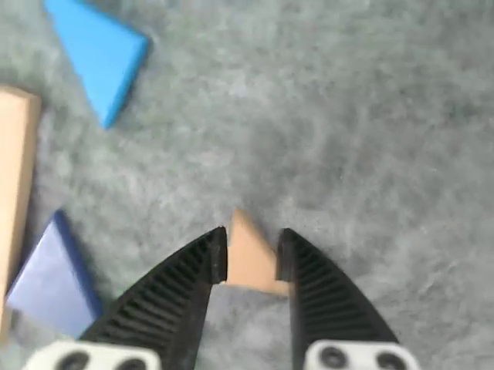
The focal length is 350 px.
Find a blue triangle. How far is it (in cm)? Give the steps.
Position in the image: (105, 50)
Edges: (72, 66), (140, 33)
Size in the image = sqrt((140 - 72)^2 + (66 - 33)^2) = 76 px
True size ≈ 2.5 cm
Distance from the camera = focal length * true size / size in the image = 350 * 2.5 / 76 = 11.5 cm
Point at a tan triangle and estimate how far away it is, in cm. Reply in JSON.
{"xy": [251, 256], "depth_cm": 14.5}
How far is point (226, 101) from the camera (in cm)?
12.7
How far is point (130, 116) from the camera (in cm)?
12.9
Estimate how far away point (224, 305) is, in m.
0.157
